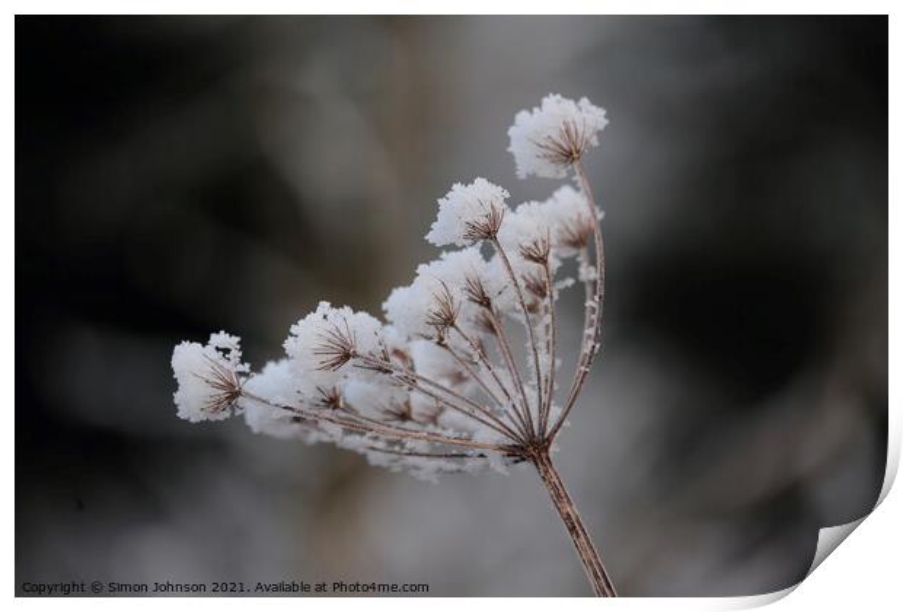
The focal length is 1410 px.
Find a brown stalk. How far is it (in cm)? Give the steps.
Location: (590, 306)
Edges: (552, 437), (581, 163)
Size in the image = √((581 − 552)² + (437 − 163)²) = 276 px
True size ≈ 4.2 cm
Depth = focal length × true size / size in the image = 1410 × 4.2 / 276 = 21.5 cm
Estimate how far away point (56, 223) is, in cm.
30.0
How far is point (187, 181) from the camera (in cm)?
32.2
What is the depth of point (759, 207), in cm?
31.3
